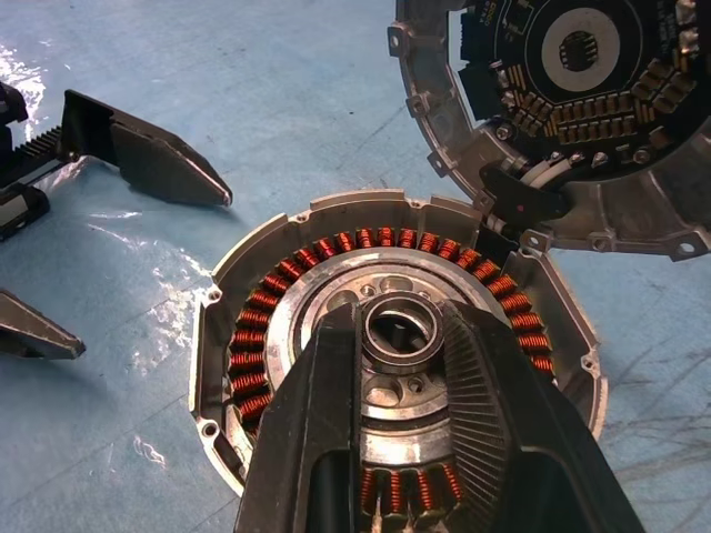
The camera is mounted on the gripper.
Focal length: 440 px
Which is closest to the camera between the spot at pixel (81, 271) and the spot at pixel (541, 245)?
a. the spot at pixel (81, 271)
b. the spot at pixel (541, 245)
b.
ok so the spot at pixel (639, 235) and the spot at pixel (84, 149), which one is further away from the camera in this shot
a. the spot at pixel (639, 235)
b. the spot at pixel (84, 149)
b.
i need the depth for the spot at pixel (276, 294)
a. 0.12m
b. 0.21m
a.
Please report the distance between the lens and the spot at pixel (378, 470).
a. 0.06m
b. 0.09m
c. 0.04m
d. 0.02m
b.
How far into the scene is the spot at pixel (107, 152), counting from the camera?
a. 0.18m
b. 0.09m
a.
